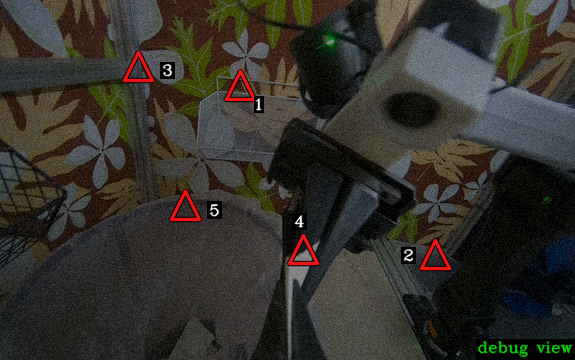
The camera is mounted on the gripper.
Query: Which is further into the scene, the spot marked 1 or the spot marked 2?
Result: spot marked 2
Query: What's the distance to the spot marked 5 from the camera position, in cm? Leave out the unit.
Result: 27.7
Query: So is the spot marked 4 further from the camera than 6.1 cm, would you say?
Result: Yes.
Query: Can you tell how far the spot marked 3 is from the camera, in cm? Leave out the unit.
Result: 46.4
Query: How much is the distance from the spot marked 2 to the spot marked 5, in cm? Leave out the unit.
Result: 81.6
